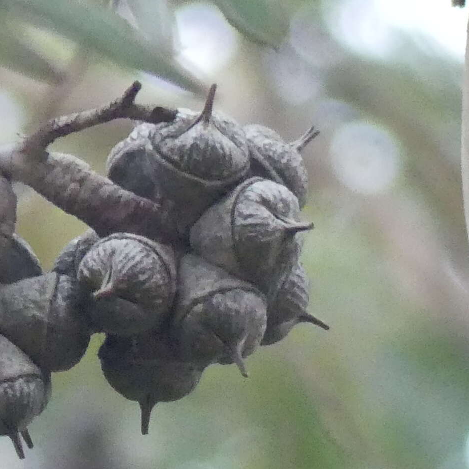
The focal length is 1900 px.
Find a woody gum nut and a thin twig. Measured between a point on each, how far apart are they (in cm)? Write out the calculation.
Woody gum nut: pixel (197, 157), depth: about 33.9 cm
Thin twig: pixel (96, 118), depth: about 32.6 cm
Offset in the image plane: about 1.8 cm
Depth offset = 33.9 - 32.6 = 1.3 cm
Straight-line distance = sqrt(offset in the image plane^2 + depth offset^2) = sqrt(1.8^2 + 1.3^2) = 2.2 cm
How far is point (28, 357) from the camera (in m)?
0.337
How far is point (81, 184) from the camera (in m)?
0.341
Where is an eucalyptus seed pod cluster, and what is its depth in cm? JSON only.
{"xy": [85, 288], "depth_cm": 33.9}
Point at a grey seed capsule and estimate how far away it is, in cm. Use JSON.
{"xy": [2, 392], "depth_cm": 33.0}
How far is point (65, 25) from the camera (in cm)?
26.0
